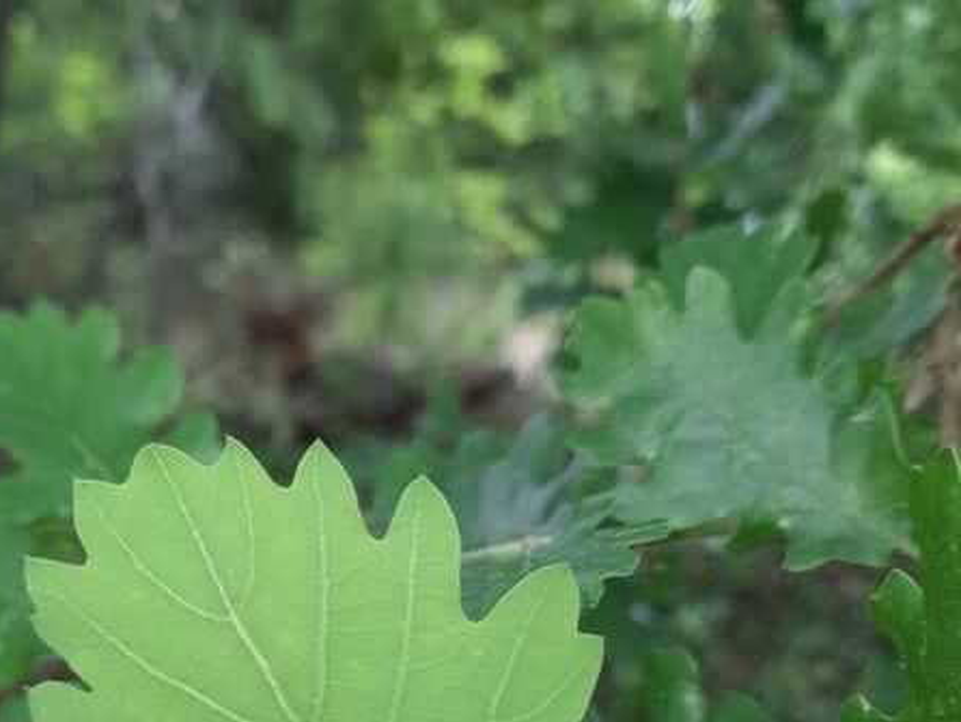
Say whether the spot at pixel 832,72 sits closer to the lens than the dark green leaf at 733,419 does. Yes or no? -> no
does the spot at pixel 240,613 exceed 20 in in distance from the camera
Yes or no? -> no
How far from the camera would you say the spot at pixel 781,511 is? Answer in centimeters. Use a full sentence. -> From where the picture was taken, the spot at pixel 781,511 is about 38.8 cm away.
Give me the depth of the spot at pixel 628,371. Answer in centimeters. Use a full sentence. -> The range from the camera to the spot at pixel 628,371 is 40.4 cm.
